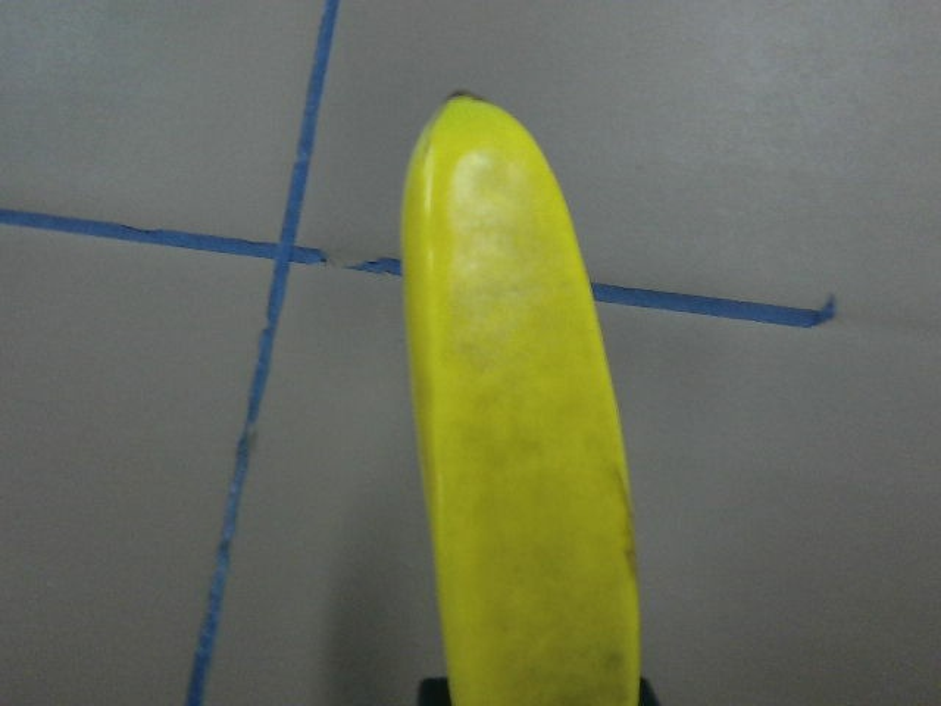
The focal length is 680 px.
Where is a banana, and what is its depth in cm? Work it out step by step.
Pixel: (524, 466)
Edge pixels: (416, 416), (612, 391)
Apparent size = sqrt((612 - 416)^2 + (416 - 391)^2) = 198 px
True size ≈ 3.8 cm
Distance = focal length * true size / apparent size = 680 * 3.8 / 198 = 13.1 cm
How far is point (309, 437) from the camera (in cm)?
39.6
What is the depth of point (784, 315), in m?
0.363
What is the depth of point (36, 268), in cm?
44.2
